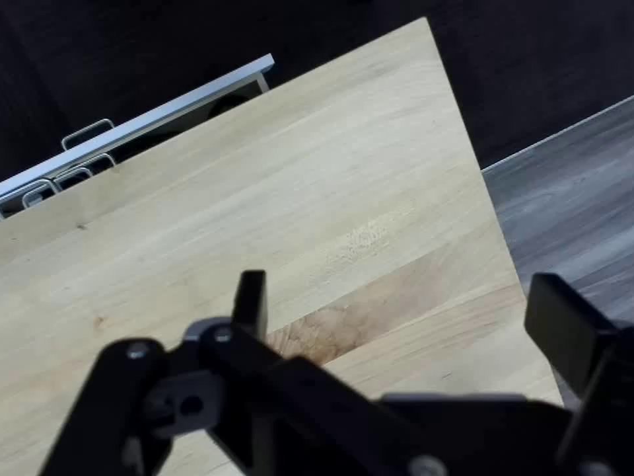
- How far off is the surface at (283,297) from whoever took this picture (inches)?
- 13.7 in
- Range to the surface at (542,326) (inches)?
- 6.0 in
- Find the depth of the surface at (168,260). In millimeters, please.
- 329 mm
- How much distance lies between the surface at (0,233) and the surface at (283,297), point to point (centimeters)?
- 18.9 cm
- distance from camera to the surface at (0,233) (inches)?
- 12.1 in
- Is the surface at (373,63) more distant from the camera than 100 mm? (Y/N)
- Y
